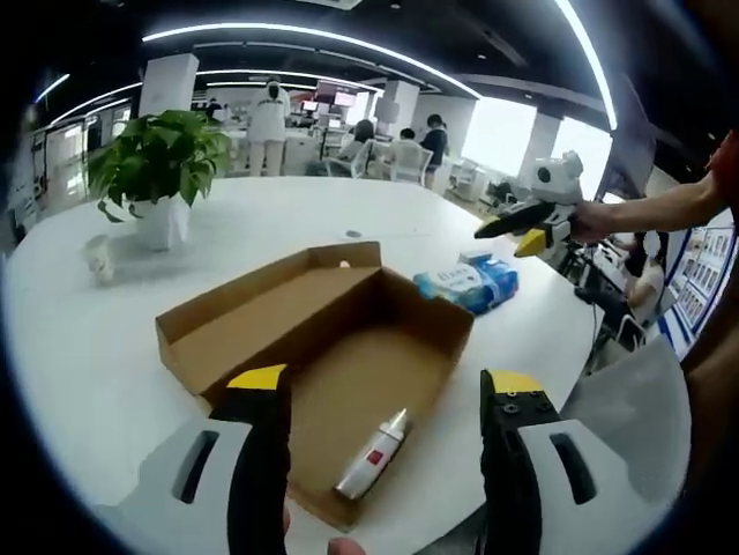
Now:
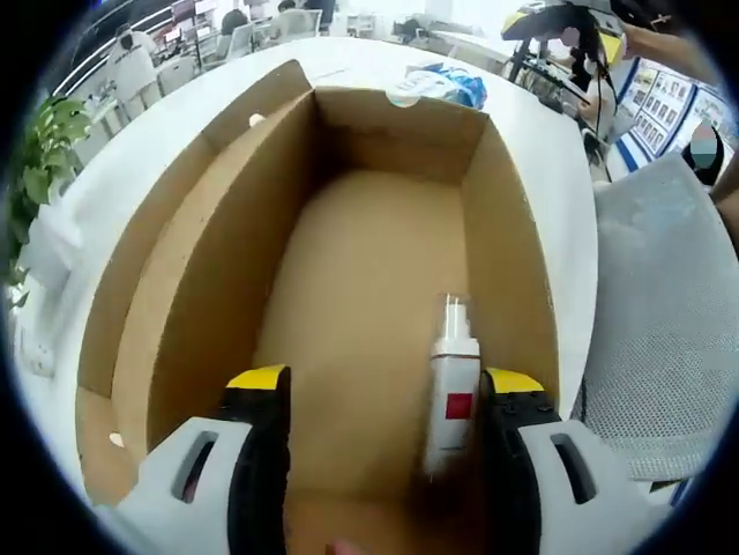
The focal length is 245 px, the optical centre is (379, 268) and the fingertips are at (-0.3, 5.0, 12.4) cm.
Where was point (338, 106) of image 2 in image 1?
[392, 284]
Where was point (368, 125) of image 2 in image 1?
[404, 302]
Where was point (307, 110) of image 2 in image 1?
[373, 279]
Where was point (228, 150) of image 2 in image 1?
[320, 271]
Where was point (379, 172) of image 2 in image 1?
[402, 332]
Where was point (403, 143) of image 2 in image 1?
[420, 320]
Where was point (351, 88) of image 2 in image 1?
[403, 274]
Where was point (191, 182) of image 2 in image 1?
[290, 275]
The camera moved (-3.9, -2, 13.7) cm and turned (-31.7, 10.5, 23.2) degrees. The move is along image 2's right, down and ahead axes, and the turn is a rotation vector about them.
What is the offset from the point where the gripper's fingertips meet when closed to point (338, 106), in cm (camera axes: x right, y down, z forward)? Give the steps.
In image 1: (392, 284)
Lens distortion: too large to triangulate
Estimated depth ≈ 17.2 cm
Right of the camera ≈ -3.4 cm
Down from the camera ≈ -13.6 cm
From the fingertips = (right, down, depth) − fingertips = (-3.4, -13.6, 17.2) − (-0.3, 5.0, 12.4) = (-3.1, -18.6, 4.8) cm
Between the fingers? no
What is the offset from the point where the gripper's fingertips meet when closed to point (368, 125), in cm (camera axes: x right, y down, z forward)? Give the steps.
In image 1: (404, 302)
Lens distortion: too large to triangulate
Estimated depth ≈ 18.7 cm
Right of the camera ≈ -0.9 cm
Down from the camera ≈ -12.4 cm
From the fingertips = (right, down, depth) − fingertips = (-0.9, -12.4, 18.7) − (-0.3, 5.0, 12.4) = (-0.6, -17.4, 6.3) cm
Between the fingers? no
